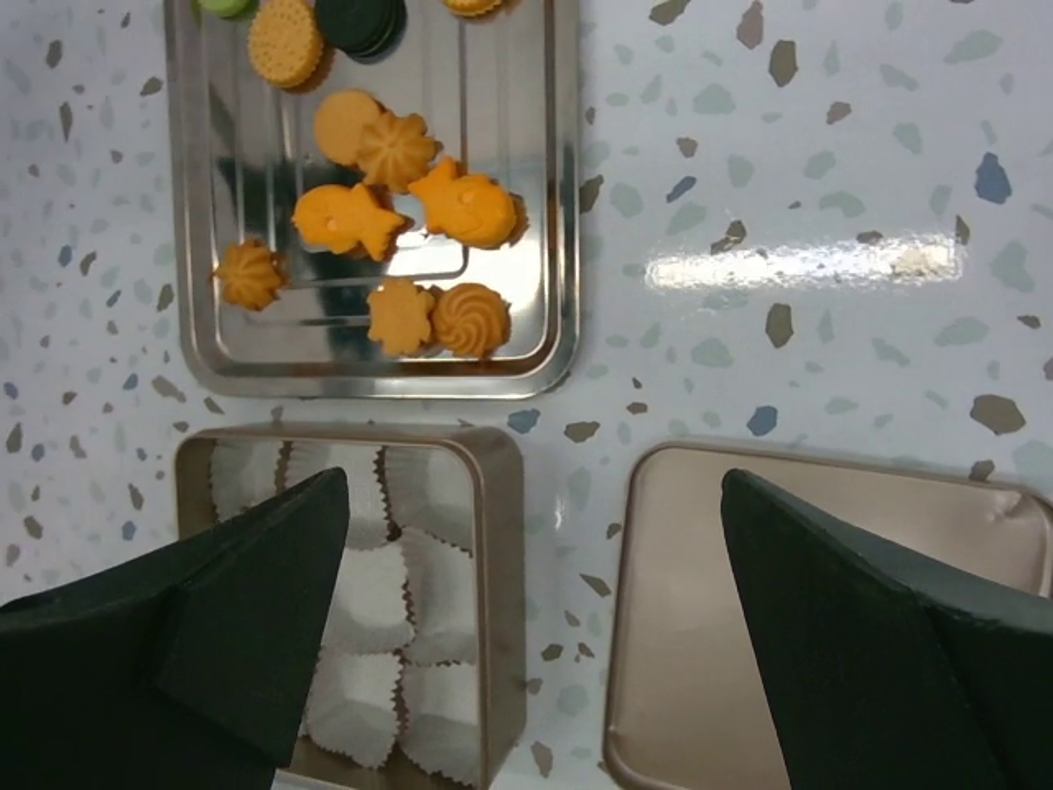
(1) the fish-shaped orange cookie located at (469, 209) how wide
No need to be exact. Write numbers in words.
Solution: Three centimetres.
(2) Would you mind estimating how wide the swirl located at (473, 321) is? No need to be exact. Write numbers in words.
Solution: Four centimetres.
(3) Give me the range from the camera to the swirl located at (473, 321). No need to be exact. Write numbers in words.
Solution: Thirty-four centimetres.
